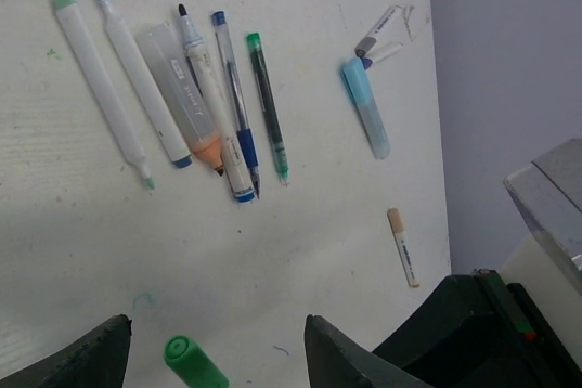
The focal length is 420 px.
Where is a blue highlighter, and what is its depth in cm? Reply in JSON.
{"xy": [354, 75], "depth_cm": 42.1}
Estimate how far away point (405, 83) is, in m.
0.55
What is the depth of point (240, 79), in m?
0.32
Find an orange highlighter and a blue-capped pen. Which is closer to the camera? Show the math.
Orange highlighter: at (162, 51), depth: about 25.6 cm
Blue-capped pen: at (246, 140), depth: about 31.7 cm
Compare the depths: 25.6 < 31.7
Closer to the camera: orange highlighter
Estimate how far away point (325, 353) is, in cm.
11.3
